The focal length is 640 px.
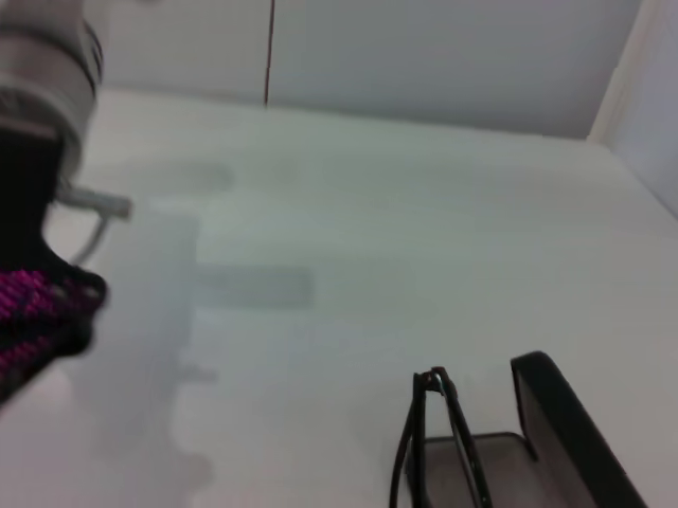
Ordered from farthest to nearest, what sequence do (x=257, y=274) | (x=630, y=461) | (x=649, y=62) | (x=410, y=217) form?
1. (x=649, y=62)
2. (x=410, y=217)
3. (x=257, y=274)
4. (x=630, y=461)

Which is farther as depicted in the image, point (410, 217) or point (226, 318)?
point (410, 217)

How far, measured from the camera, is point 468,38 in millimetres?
669

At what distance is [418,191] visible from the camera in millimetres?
592

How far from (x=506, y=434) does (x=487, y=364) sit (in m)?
0.069

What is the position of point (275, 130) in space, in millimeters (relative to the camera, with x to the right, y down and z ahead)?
(-69, -125, 636)

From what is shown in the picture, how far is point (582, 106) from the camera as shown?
74.0cm

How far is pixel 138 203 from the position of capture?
49.1 centimetres

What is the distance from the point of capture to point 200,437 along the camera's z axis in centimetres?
33.2

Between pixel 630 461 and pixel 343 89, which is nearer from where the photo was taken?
pixel 630 461

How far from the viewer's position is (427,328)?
437 mm

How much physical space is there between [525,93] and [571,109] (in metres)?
0.063

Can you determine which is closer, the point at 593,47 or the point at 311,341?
the point at 311,341

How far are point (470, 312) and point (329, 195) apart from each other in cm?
16.9

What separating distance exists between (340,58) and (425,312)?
12.96 inches

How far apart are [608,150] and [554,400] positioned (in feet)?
1.697

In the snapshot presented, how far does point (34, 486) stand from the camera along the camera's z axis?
293 mm

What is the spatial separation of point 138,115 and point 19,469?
391 mm

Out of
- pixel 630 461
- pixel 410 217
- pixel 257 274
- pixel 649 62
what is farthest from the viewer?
pixel 649 62

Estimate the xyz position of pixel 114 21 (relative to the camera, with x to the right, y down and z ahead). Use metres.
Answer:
(-0.220, -0.224, 0.618)

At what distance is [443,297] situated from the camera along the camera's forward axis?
468 mm

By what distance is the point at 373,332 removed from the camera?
0.423 meters

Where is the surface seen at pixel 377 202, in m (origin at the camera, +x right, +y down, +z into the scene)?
(0.028, -0.047, 0.562)
